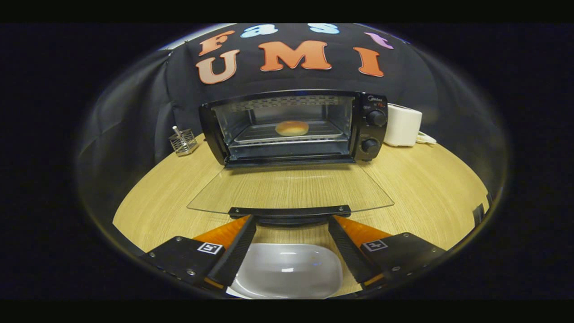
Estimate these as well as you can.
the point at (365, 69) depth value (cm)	48.6
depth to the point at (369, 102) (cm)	20.9
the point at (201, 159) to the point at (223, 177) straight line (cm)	19.5
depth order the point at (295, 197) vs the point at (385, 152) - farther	point at (385, 152)
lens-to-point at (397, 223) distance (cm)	15.6
